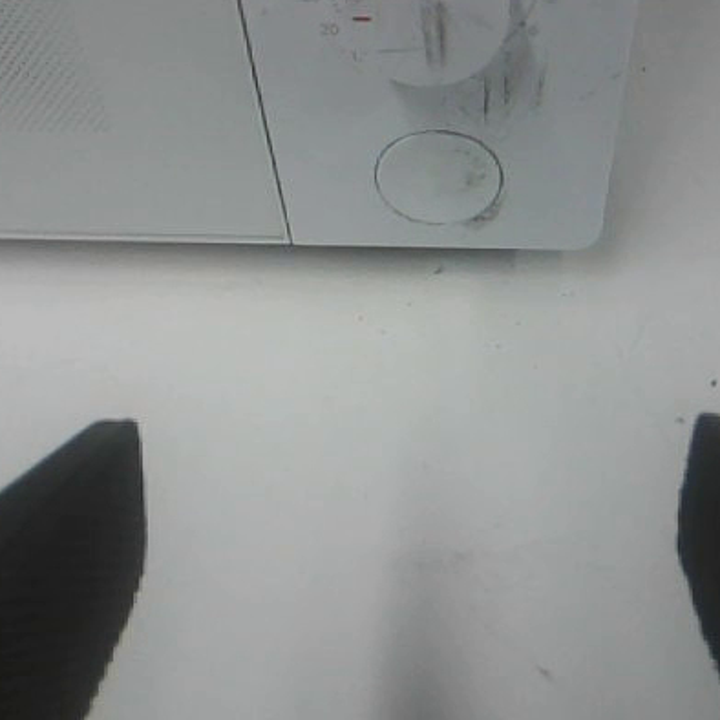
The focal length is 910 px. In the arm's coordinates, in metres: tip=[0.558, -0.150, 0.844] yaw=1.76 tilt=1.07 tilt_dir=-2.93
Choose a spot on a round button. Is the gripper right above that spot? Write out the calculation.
Round button: at (439, 181)
Spot straight below the gripper: (420, 707)
Gap right in the picture ≈ 0.008 m
Gap up in the picture ≈ 0.123 m
Picture right, in the arm's axes = (cos(yaw), sin(yaw)) = (cos(1.76), sin(1.76)) = (-0.188, 0.982)
Picture up, in the arm's axes = (-sin(yaw), cos(yaw)) = (-0.982, -0.188)
Move = gap right · picture right + gap up · picture up = 0.008 · (-0.188, 0.982) + 0.123 · (-0.982, -0.188) = (-0.122, -0.015) m
New position = tip + move = (0.558, -0.150) + (-0.122, -0.015) = (0.436, -0.165) m
Distance to move = √((-0.122)² + (-0.015)²) = 0.123 m
Lined up (within 0.02 m)? 0.123 ≥ 0.02, so no
